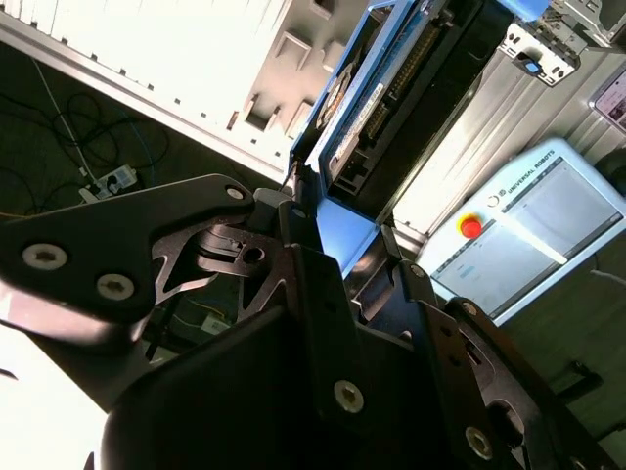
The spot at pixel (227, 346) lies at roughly 7.1 centimetres from the camera.
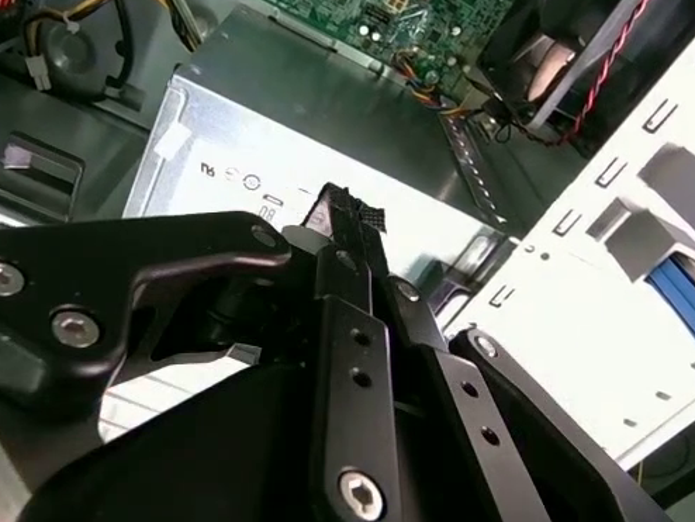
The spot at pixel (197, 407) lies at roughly 7.5 centimetres from the camera.
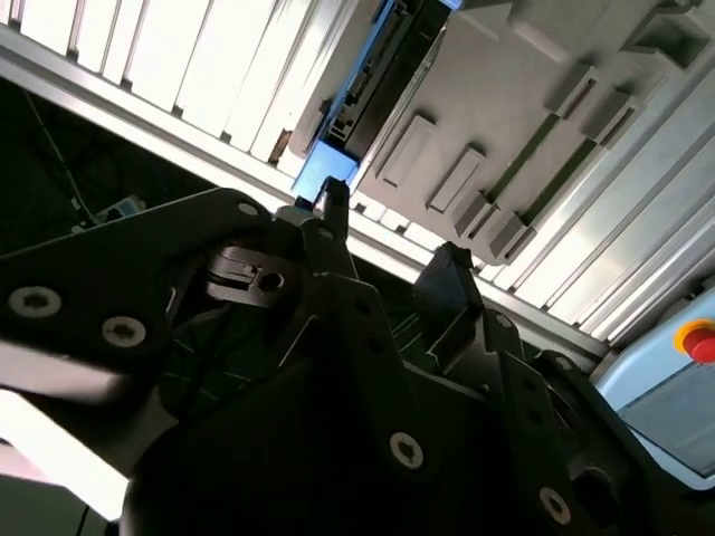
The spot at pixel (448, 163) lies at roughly 33.8 centimetres from the camera.
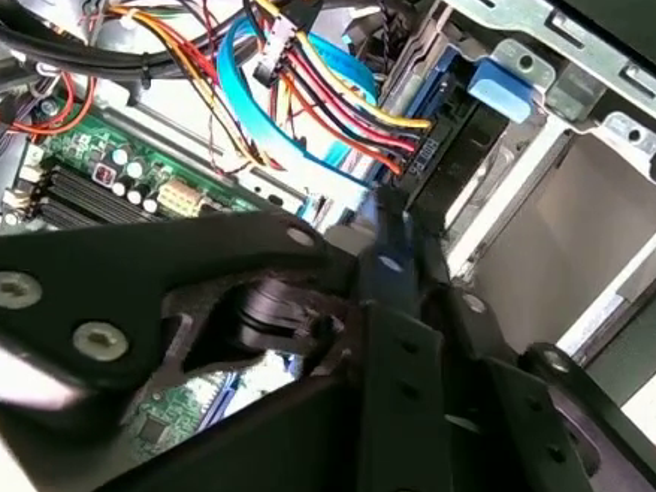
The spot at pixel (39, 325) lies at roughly 6.9 centimetres from the camera.
